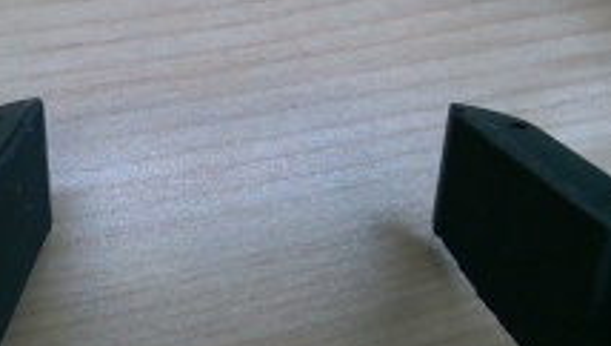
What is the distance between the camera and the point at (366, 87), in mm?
130 mm.
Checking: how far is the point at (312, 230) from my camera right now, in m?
0.115 m.
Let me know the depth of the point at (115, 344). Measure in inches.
3.9 in.
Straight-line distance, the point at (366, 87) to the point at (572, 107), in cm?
4.2 cm.
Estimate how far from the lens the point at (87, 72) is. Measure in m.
0.117 m.
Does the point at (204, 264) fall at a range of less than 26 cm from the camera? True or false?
True.
